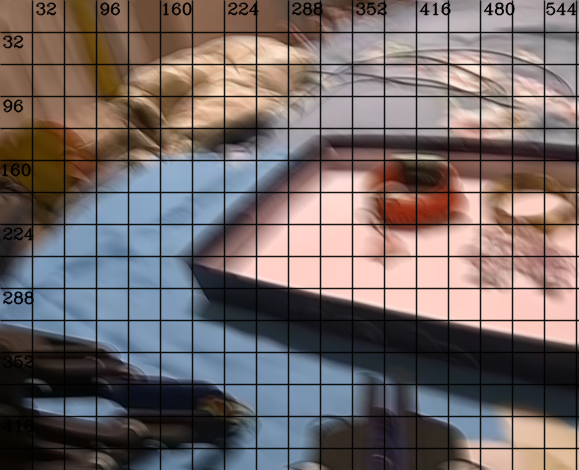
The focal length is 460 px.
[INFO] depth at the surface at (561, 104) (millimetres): 637
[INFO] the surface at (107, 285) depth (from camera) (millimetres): 393
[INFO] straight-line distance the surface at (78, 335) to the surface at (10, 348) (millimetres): 142
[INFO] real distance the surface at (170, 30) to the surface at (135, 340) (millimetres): 2586
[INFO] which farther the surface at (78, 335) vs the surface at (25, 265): surface at (25, 265)
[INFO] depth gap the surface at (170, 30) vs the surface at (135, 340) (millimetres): 2153
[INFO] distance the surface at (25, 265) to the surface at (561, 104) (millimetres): 827
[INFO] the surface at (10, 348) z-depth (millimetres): 206
